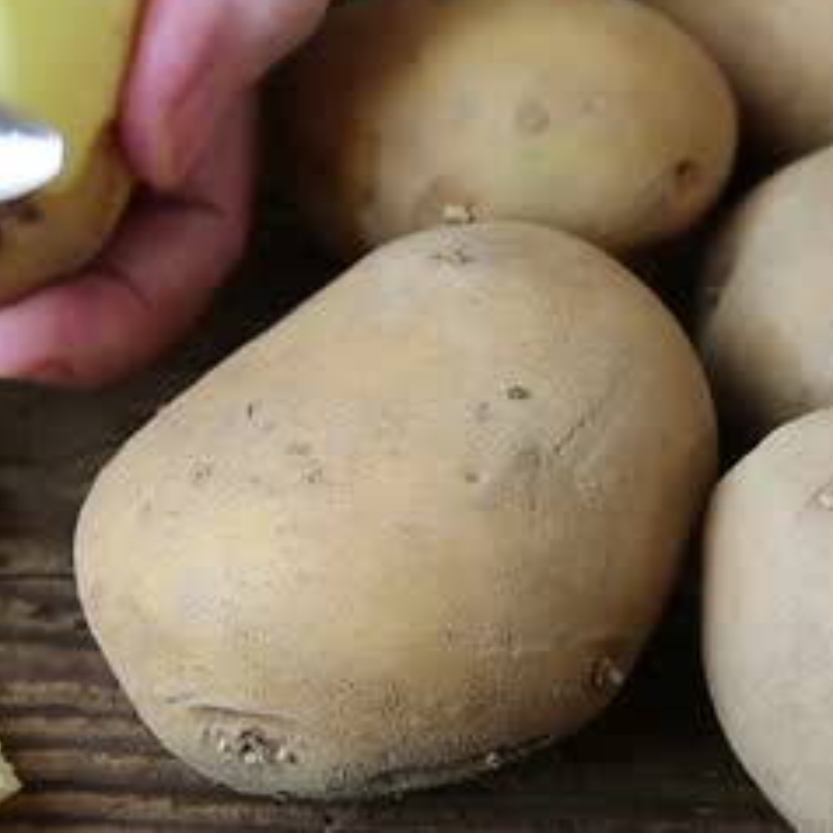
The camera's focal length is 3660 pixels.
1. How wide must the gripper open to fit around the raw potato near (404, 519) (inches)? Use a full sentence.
The span of the raw potato near (404, 519) from edge to edge is 2.5 in.
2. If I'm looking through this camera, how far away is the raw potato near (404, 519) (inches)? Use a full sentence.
From where the picture was taken, the raw potato near (404, 519) is about 17.9 in away.
